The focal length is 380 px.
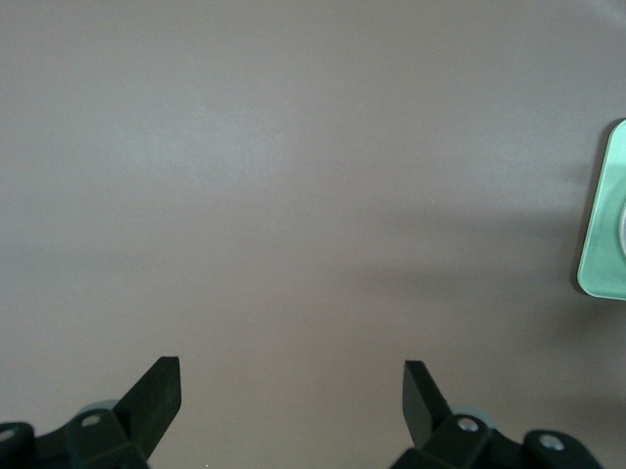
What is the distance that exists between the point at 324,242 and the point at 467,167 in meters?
0.237

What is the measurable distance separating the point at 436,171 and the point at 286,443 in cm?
50.2

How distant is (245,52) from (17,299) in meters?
0.531

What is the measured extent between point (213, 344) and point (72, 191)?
321 mm

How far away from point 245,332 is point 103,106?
40.1 cm

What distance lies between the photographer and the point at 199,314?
0.600m

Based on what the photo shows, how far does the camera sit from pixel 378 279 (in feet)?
1.911

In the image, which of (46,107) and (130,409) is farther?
(46,107)

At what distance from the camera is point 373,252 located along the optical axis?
576 mm

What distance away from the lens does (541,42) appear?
0.524 metres

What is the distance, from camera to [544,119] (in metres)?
0.540

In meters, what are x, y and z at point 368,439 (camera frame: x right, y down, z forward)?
(0.086, 0.332, 0.624)

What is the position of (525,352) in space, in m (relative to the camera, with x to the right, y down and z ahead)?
(0.330, 0.179, 0.593)

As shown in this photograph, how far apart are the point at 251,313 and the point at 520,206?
1.440 feet

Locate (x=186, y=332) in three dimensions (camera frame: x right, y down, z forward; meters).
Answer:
(-0.208, 0.151, 0.606)

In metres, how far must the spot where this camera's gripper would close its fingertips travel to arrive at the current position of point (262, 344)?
0.459

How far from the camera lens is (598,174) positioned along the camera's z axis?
54.9cm

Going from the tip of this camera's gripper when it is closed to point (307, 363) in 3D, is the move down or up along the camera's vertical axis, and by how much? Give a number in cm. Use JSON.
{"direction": "down", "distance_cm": 13.9}

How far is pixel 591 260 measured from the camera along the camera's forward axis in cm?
56.0

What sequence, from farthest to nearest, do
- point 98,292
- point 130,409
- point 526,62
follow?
point 98,292 > point 526,62 > point 130,409

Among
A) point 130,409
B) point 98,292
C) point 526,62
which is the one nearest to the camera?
point 130,409

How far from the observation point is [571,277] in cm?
57.3

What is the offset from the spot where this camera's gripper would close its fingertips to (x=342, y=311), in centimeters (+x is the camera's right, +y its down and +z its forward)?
(5.2, 5.1, 42.7)

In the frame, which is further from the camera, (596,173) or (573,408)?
(573,408)

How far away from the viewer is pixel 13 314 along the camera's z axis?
60.9 cm

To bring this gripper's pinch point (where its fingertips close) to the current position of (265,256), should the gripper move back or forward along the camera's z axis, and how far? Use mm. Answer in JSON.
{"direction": "forward", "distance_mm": 418}

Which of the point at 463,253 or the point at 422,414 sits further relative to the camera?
the point at 463,253
